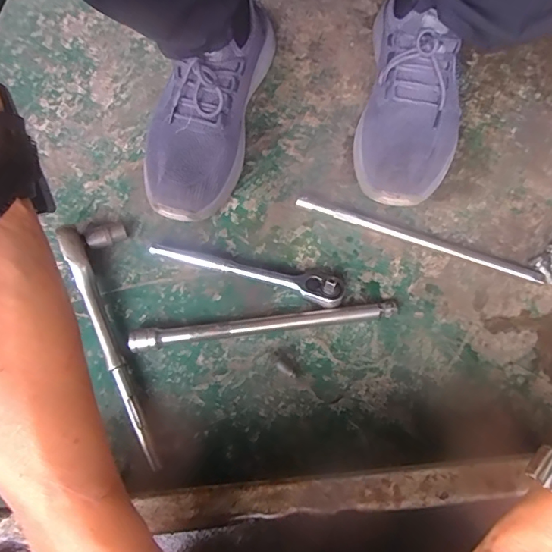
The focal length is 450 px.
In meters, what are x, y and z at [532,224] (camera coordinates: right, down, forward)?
(0.263, -0.052, 0.459)

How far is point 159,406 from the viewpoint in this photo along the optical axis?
41.2 centimetres

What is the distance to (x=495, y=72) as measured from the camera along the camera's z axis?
20.25 inches

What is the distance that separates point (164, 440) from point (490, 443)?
290mm

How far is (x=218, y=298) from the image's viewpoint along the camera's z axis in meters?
0.44

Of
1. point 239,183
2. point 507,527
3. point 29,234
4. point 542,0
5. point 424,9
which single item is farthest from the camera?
point 239,183

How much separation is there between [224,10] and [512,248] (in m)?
0.35

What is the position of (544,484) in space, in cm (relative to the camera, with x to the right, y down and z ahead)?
(12.6, 9.8, 21.1)

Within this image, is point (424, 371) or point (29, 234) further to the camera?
point (424, 371)

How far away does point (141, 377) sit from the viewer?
0.42 m

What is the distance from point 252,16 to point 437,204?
0.874ft

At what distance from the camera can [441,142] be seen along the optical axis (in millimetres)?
447

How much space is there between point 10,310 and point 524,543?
252 millimetres

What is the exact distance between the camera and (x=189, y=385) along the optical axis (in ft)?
1.37

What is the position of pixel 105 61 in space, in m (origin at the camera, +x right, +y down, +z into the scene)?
(-0.202, -0.254, 0.529)

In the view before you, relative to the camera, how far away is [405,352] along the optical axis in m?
0.42

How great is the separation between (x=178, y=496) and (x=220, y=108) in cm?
33.4

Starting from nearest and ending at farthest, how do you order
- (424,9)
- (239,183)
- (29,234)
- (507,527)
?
(29,234) < (507,527) < (424,9) < (239,183)

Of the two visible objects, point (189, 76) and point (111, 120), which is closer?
point (189, 76)

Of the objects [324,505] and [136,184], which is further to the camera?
[136,184]

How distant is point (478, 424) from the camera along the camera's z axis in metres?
0.40

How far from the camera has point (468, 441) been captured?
39.7 cm

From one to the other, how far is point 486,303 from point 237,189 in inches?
10.86
